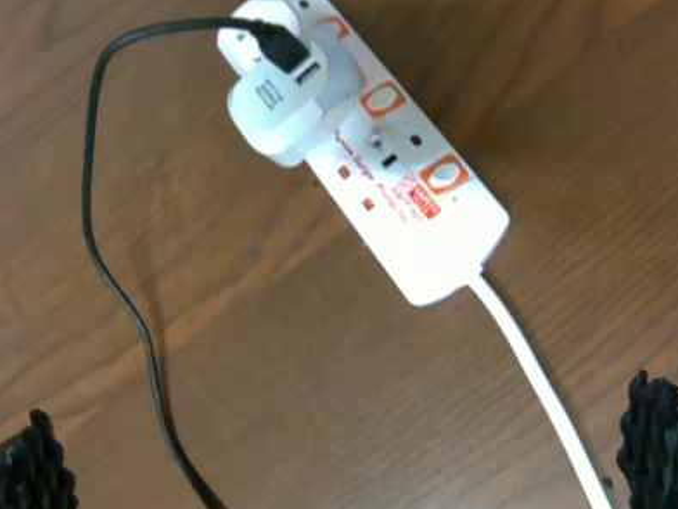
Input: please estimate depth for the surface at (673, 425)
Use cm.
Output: Around 8.2 centimeters.
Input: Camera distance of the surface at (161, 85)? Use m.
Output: 0.374 meters, roughly.
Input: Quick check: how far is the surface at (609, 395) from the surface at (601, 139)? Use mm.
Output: Roughly 129 millimeters in a straight line.
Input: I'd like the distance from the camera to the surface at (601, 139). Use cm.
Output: Looks like 29.2 centimeters.
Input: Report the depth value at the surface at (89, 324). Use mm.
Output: Approximately 361 millimeters.
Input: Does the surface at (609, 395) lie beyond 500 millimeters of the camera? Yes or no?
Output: No.
